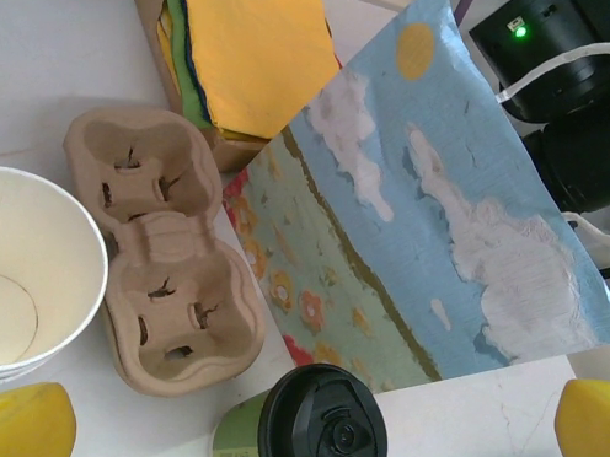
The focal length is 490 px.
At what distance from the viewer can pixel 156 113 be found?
14.45 inches

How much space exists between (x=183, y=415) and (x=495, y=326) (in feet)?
0.74

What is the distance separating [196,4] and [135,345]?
0.981 feet

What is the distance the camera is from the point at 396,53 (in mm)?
274

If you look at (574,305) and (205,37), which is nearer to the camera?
(574,305)

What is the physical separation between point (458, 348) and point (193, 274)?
195mm

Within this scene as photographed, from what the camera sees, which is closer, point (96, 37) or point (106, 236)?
point (106, 236)

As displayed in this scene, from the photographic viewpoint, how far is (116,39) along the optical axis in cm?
45.2

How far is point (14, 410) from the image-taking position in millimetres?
79

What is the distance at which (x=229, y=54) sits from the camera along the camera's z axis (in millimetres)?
443

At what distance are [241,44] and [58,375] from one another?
325 millimetres

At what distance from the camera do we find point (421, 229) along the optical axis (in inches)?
11.58

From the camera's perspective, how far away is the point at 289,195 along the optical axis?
372mm

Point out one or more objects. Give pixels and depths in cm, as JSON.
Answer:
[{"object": "takeout coffee", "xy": [305, 441], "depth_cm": 26.6}]

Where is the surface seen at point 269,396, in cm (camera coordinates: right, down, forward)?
(-2.1, 9.9, 28.6)

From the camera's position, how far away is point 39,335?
0.28 m

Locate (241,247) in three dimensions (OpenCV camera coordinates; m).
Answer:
(-0.057, 0.017, 0.439)
